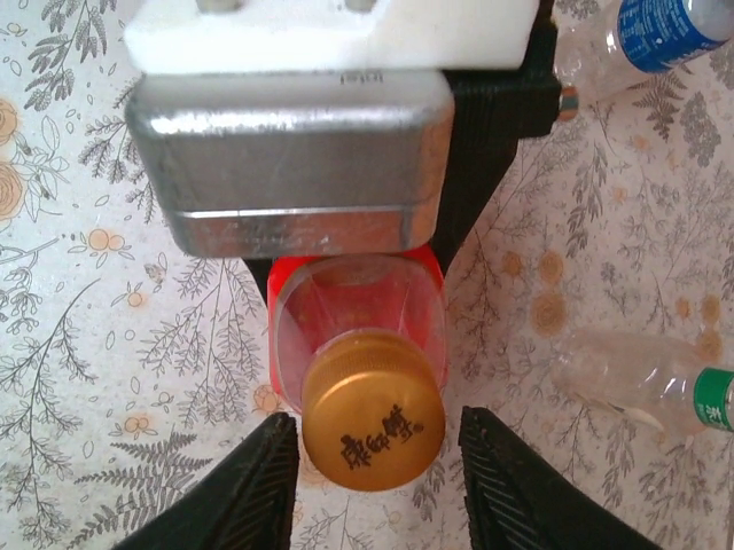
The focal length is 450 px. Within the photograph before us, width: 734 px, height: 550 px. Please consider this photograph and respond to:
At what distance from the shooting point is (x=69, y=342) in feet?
0.87

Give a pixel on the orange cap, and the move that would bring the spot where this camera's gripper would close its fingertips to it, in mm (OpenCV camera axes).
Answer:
[372, 425], offset (-1, -3, -8)

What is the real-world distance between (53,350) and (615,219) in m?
0.45

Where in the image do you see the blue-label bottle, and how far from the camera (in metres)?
(660, 30), 0.293 metres

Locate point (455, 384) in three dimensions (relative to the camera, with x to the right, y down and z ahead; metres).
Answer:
(0.068, 0.083, 0.351)

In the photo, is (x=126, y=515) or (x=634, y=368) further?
(x=634, y=368)

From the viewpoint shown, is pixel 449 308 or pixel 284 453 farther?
pixel 449 308

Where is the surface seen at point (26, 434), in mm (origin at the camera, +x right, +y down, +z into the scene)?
(-200, 91, 259)

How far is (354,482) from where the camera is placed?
0.09 meters

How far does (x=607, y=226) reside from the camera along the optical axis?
0.41 m

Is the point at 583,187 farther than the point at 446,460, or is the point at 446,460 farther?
the point at 583,187

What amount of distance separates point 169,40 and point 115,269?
247 mm

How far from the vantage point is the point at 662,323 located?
1.395ft

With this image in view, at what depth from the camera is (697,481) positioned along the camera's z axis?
0.44m

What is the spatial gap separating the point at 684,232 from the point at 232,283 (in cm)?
42.9

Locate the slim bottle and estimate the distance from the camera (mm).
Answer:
[637,378], 305 mm

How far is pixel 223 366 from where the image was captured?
29.5 cm

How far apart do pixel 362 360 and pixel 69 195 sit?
0.26 m

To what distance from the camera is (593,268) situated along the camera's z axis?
39.9 centimetres

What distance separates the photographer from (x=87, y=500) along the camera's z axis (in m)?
0.27
